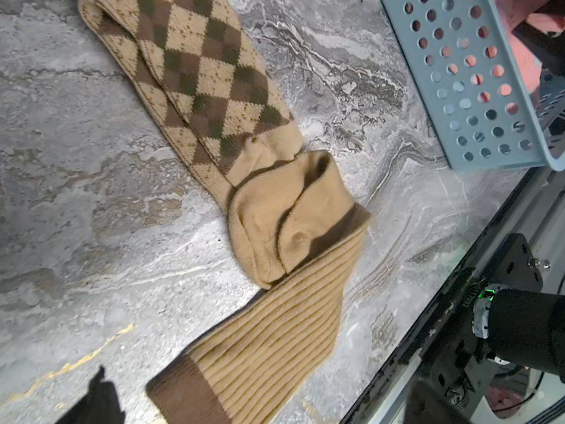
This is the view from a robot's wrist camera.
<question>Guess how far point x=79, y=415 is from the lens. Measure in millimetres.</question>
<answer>77 mm</answer>
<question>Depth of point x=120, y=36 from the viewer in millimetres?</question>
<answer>179 mm</answer>
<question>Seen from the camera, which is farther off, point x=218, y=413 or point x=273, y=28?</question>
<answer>Point x=273, y=28</answer>
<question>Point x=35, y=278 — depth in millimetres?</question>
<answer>165 mm</answer>
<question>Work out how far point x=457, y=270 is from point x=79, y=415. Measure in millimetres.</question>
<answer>339 mm</answer>
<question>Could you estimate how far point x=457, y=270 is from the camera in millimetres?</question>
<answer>338 mm</answer>
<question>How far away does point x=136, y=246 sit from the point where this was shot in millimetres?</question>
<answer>191 mm</answer>
